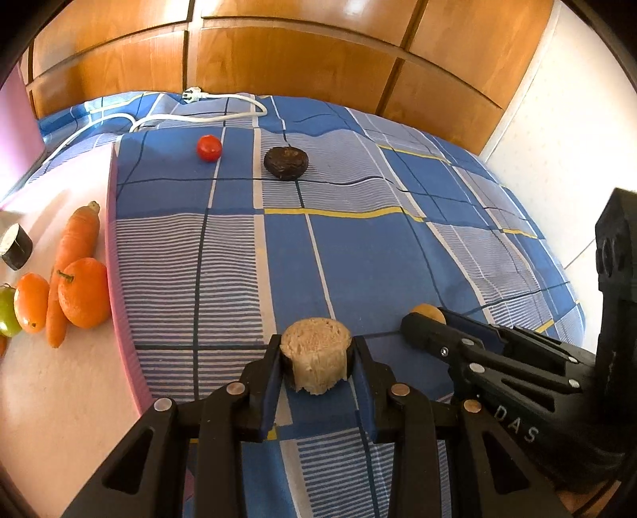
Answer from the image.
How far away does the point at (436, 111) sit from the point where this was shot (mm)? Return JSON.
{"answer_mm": 419}
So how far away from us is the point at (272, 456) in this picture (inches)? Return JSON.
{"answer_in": 3.5}
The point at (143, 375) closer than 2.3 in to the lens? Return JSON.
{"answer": false}
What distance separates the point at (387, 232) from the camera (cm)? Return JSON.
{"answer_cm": 19.8}
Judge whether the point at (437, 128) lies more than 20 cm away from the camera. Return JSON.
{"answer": true}
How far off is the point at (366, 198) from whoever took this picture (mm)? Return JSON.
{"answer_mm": 220}
